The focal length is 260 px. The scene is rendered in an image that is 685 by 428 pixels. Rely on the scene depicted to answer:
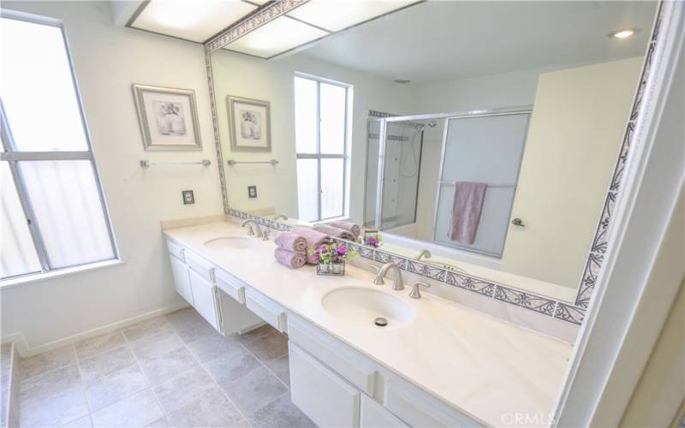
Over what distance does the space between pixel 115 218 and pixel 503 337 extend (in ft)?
8.63

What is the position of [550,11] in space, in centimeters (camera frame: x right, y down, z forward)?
(70, -68, 87)

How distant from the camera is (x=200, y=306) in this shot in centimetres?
195

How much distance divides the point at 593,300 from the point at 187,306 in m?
2.93

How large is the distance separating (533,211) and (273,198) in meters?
1.77

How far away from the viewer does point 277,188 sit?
84.7 inches

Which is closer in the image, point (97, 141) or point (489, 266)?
point (489, 266)

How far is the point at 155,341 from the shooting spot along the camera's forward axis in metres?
2.05

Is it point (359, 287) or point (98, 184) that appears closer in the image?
point (359, 287)

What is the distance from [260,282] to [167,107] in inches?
68.4

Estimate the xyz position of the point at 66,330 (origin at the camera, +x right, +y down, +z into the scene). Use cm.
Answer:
(-210, 89, 197)

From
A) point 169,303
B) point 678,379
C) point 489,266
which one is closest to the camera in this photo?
point 678,379

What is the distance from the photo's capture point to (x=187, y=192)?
7.61ft

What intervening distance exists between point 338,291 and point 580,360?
3.15ft

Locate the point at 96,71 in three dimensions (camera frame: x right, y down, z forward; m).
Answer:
(-1.70, -0.99, 1.79)

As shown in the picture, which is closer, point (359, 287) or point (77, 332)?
point (359, 287)

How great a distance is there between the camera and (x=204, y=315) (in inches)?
76.4

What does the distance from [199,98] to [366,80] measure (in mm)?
1558

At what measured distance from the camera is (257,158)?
88.6 inches

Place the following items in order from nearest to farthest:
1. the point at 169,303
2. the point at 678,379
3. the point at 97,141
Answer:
the point at 678,379, the point at 97,141, the point at 169,303

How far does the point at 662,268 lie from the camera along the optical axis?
1.12 ft

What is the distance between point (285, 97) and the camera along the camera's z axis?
1.92 m

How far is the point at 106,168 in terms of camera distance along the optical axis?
1.93 meters
